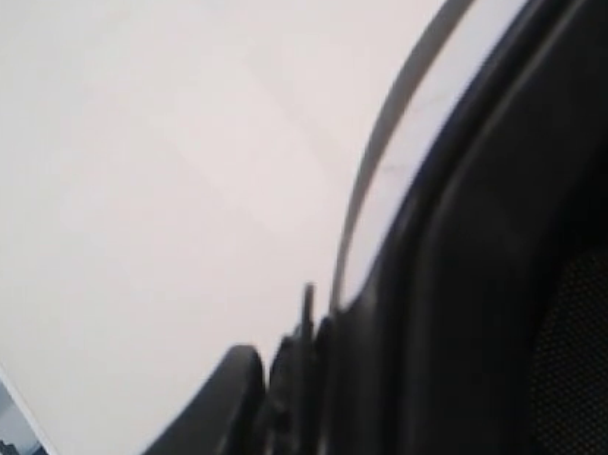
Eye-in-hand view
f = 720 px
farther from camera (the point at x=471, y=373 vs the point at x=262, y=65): The point at x=262, y=65.
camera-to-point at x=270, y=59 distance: 815 mm.
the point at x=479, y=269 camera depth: 93 mm.
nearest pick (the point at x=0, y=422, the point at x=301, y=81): The point at x=301, y=81.
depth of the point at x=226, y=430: 89 mm.
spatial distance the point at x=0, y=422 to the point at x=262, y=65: 2237 mm.
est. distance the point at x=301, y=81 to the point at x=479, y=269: 718 mm.
